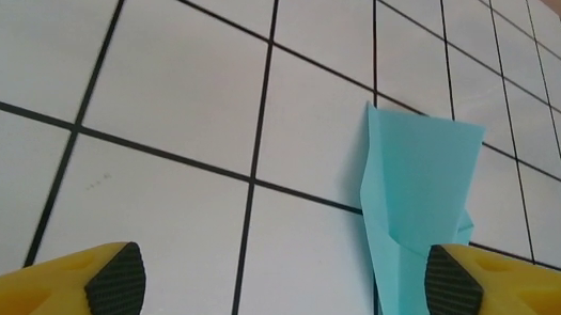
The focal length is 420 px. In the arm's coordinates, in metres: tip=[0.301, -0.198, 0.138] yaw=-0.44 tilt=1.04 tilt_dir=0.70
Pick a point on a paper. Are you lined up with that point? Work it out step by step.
Paper: at (422, 157)
Spot straight below the gripper: (117, 284)
Error right in the image ≈ 0.184 m
Error up in the image ≈ 0.086 m
Image right, in the arm's axes = (cos(yaw), sin(yaw)) = (cos(-0.44), sin(-0.44)) = (0.905, -0.426)
Image up, in the arm's axes = (-sin(yaw), cos(yaw)) = (0.426, 0.905)
Move = error right * image right + error up * image up = 0.184 * (0.905, -0.426) + 0.086 * (0.426, 0.905) = (0.203, -0.001) m
Goal = tip + move = (0.301, -0.198) + (0.203, -0.001) = (0.504, -0.199) m
Length of the move = sqrt(0.203^2 + (-0.001)^2) = 0.203 m
Lined up (within 0.02 m)? 0.203 >= 0.02, so no
